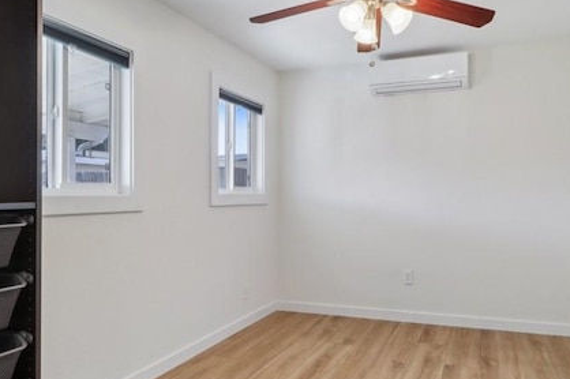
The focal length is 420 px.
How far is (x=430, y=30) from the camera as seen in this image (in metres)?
3.05

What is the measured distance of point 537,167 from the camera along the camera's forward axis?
3.22 metres

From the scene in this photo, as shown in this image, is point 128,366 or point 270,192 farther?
point 270,192

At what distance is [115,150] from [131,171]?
0.15 metres

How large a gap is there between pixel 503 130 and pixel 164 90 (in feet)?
8.74

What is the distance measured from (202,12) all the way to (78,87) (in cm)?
100

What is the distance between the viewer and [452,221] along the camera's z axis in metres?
3.51

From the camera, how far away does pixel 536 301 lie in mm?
3218

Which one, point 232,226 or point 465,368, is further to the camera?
point 232,226

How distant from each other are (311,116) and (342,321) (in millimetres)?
1965

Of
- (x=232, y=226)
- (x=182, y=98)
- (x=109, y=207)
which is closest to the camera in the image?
(x=109, y=207)

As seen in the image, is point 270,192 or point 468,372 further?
point 270,192

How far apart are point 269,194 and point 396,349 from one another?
183 cm

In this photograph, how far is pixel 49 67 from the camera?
7.42 feet

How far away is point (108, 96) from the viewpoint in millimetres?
2581

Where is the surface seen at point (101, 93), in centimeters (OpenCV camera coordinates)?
(-104, -55, 255)

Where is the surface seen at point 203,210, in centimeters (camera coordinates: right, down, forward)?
(-58, 16, 318)

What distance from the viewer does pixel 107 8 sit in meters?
2.41

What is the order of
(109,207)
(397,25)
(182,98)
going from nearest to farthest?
(397,25), (109,207), (182,98)

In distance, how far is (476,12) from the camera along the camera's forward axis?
1.85m

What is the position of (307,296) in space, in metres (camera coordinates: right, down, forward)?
(0.24, 1.05, 4.10)

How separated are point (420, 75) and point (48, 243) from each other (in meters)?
2.92

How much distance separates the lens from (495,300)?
3353mm
